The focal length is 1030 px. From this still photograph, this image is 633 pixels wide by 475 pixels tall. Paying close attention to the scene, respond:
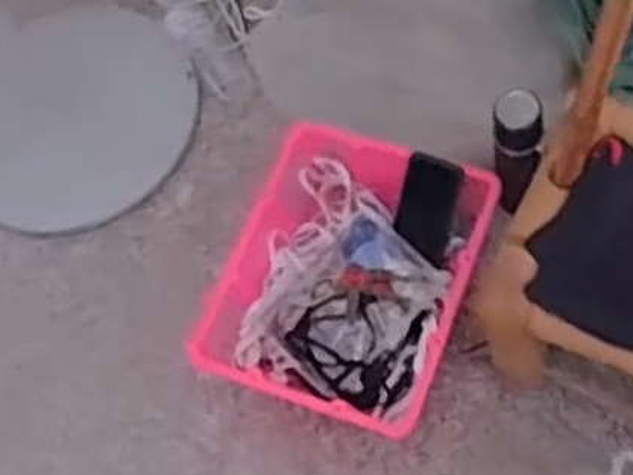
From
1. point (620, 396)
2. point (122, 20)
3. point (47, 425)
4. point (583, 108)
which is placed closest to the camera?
point (583, 108)

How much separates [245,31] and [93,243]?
399 millimetres

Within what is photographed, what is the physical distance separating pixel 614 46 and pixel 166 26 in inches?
32.24

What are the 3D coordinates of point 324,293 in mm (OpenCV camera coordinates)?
(12, 75, 1420)

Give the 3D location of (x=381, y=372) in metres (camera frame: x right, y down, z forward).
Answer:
(0.087, 0.175, 1.362)

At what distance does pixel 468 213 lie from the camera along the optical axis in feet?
4.54

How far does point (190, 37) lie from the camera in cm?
160.7

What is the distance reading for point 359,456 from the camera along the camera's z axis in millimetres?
1362

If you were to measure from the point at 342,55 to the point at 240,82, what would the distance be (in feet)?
0.55

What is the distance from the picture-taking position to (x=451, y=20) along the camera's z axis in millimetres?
1484

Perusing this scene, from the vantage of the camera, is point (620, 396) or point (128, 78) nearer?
point (620, 396)

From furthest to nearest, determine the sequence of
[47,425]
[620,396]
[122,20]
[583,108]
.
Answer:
[122,20] > [47,425] > [620,396] > [583,108]

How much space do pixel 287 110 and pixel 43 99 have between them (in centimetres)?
36.4

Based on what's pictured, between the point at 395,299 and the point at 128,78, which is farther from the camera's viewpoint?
the point at 128,78

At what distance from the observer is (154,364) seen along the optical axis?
1455 millimetres

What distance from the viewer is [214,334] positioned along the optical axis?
137.7 cm

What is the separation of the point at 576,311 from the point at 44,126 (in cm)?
84.9

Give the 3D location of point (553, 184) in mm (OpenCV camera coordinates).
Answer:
(264, -59, 1132)

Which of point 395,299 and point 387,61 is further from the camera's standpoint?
point 387,61

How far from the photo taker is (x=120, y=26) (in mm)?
1592

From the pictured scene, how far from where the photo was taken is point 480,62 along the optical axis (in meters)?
1.48

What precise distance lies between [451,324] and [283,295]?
23.6 cm

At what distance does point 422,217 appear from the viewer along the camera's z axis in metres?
1.41
